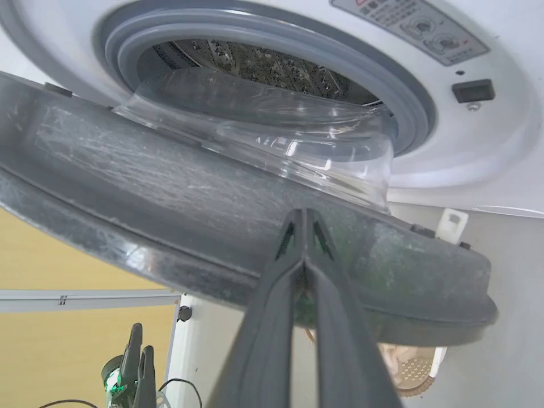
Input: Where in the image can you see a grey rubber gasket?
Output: (277, 42)
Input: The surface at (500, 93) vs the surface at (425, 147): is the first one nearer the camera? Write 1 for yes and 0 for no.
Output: 1
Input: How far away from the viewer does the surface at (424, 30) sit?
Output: The surface at (424, 30) sits about 12.8 cm away.
